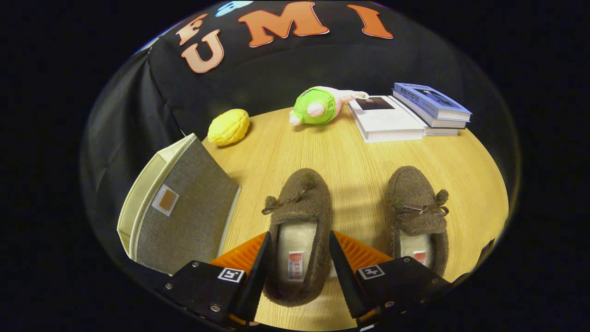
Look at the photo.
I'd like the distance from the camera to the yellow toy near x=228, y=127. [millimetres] 441 mm
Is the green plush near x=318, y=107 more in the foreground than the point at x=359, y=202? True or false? false
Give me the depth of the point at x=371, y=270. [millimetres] 61 mm
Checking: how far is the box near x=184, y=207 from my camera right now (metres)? 0.173 m
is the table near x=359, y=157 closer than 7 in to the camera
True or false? false
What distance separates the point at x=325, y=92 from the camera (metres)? 0.338 m
